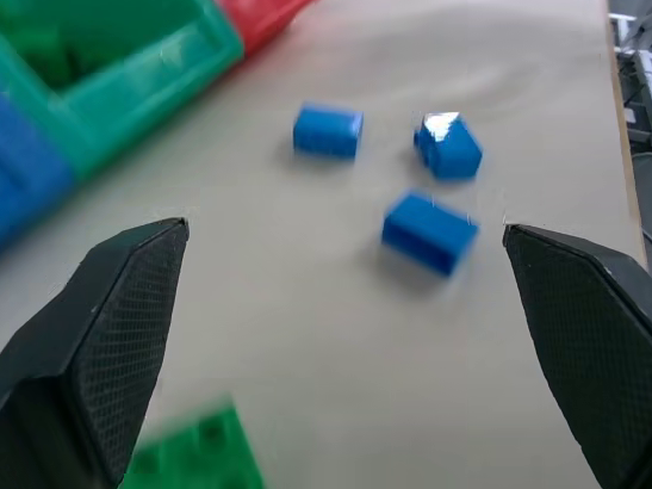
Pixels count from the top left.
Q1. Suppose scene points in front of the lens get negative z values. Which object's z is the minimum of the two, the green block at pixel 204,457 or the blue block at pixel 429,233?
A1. the blue block

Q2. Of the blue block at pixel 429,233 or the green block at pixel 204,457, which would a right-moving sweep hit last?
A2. the blue block

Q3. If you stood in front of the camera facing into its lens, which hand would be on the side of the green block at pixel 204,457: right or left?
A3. right

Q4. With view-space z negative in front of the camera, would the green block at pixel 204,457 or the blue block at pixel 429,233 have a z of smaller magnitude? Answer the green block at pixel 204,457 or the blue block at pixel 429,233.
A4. the green block

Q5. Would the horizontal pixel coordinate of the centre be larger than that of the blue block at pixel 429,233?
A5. no

